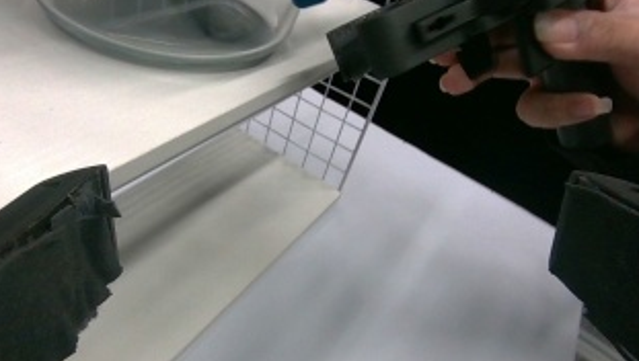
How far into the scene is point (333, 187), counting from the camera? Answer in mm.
463 millimetres

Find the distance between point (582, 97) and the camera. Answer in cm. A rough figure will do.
24 centimetres

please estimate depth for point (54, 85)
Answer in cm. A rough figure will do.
16 centimetres

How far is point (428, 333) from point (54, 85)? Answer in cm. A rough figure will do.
33 centimetres

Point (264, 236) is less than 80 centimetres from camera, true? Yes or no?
yes

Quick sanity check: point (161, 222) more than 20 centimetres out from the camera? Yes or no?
yes

